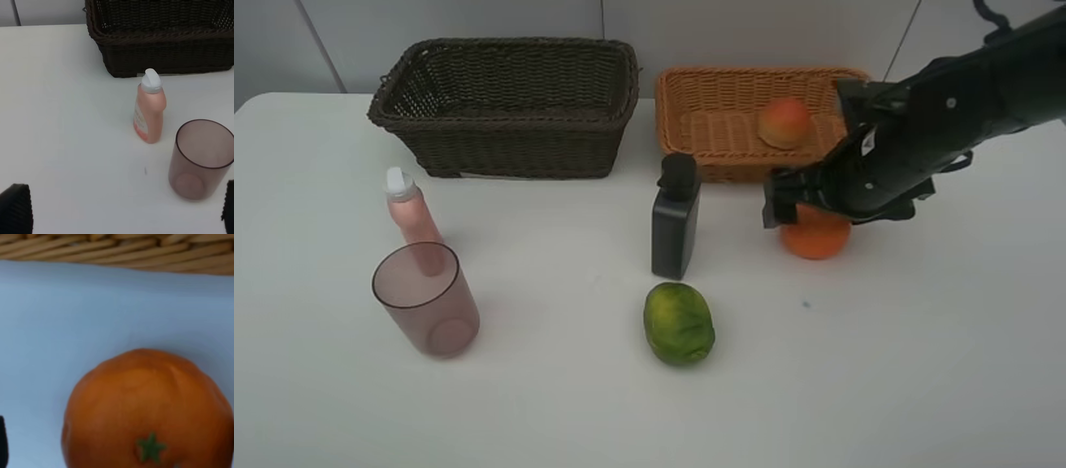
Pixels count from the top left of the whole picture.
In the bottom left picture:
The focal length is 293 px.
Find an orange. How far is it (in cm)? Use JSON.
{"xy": [148, 405], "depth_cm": 10.9}
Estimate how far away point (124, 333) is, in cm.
17.7
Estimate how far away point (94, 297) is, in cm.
18.1
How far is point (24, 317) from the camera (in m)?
0.184
